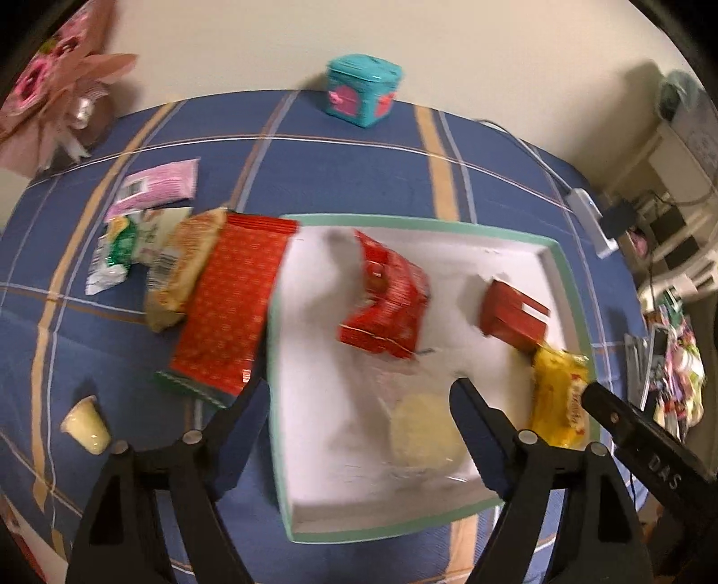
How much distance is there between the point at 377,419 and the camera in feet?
0.61

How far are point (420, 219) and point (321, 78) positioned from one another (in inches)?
12.63

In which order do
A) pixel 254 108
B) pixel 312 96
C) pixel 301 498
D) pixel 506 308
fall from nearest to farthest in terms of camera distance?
1. pixel 301 498
2. pixel 506 308
3. pixel 254 108
4. pixel 312 96

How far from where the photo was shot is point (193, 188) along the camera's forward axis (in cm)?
22.3

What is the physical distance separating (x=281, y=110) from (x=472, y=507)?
1.576ft

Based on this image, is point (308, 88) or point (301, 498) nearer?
point (301, 498)

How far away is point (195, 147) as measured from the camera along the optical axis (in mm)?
254

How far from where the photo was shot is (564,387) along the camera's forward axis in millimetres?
170

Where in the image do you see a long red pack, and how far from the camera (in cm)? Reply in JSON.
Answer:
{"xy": [229, 306], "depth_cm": 16.3}

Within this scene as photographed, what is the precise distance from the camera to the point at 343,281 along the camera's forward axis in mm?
218

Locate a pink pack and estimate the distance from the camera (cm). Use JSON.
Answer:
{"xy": [157, 184], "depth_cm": 19.5}

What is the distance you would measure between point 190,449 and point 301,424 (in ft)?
0.40

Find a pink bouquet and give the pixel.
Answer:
(59, 90)

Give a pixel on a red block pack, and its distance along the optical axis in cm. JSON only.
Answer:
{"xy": [512, 315], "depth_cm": 20.3}

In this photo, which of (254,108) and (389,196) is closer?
(389,196)

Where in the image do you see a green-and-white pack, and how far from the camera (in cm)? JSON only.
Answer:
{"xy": [126, 252], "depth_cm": 17.3}

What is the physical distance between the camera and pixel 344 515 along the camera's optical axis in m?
0.15

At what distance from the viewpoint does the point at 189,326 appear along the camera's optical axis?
0.16 meters

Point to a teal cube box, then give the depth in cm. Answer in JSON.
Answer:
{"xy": [364, 90], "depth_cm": 25.1}

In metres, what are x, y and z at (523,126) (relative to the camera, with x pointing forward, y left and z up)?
(0.362, -0.305, 0.336)

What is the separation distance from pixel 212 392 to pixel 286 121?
12.77 inches

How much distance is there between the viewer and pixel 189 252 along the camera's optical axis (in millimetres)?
169

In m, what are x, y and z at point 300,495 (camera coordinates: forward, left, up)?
(0.158, 0.040, -0.129)
